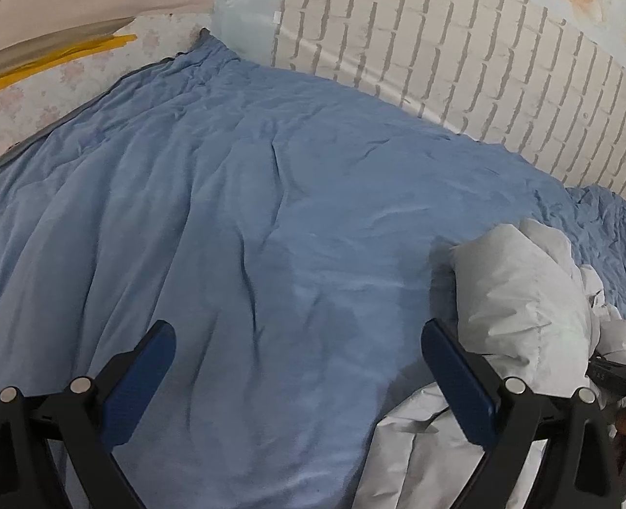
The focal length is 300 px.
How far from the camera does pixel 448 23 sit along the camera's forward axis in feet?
2.15

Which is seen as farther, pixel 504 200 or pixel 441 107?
pixel 441 107

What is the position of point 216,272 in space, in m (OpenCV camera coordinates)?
(-0.093, 0.018, 0.280)

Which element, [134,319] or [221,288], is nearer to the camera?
[134,319]

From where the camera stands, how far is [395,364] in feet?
0.84

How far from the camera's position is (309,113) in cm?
66.0

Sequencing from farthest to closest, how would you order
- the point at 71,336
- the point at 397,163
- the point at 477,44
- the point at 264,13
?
1. the point at 264,13
2. the point at 477,44
3. the point at 397,163
4. the point at 71,336

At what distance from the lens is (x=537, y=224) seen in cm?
38.5

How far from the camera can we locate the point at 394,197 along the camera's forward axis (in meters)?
0.46

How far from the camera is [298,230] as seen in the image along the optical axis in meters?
0.36

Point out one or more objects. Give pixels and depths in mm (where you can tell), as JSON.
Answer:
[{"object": "blue sheet", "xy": [200, 221], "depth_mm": 325}, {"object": "grey jacket", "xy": [516, 299]}, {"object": "brick-pattern wall", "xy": [467, 50], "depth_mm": 689}, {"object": "yellow strip", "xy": [15, 75]}]

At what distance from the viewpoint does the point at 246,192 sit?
0.39 meters

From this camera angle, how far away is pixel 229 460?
17.1cm

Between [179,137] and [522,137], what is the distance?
3.409 ft

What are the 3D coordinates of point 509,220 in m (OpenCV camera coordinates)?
(0.399, -0.064, 0.511)

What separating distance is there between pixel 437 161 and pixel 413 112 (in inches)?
15.44

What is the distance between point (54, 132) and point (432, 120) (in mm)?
1079

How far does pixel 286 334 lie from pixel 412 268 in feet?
0.59
